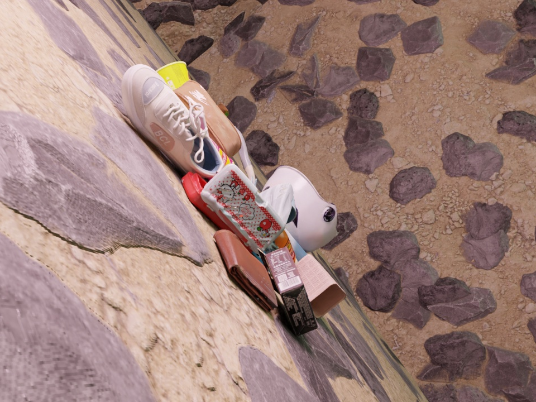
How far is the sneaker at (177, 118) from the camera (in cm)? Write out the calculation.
Opposite edges: (122, 76), (221, 168)
Actual size across the line of sight ~ 22.7 cm
Size in pixels = sqrt((221 - 122)**2 + (168 - 76)**2) = 135 px
Focal length ~ 510 px
Distance = focal length * actual size / size in pixels = 510 * 22.7 / 135 = 85.8 cm
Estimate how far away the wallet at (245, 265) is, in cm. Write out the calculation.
Opposite edges: (214, 234), (277, 304)
Actual size across the line of sight ~ 14.7 cm
Size in pixels = sqrt((277 - 214)**2 + (304 - 234)**2) = 94 px
Distance = focal length * actual size / size in pixels = 510 * 14.7 / 94 = 79.8 cm
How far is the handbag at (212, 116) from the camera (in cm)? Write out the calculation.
Opposite edges: (184, 83), (238, 151)
Actual size across the line of sight ~ 20.5 cm
Size in pixels = sqrt((238 - 184)**2 + (151 - 83)**2) = 87 px
Distance = focal length * actual size / size in pixels = 510 * 20.5 / 87 = 120.2 cm
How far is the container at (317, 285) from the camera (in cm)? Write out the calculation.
Opposite edges: (296, 262), (333, 308)
Actual size across the line of sight ~ 13.8 cm
Size in pixels = sqrt((333 - 296)**2 + (308 - 262)**2) = 59 px
Distance = focal length * actual size / size in pixels = 510 * 13.8 / 59 = 119.3 cm
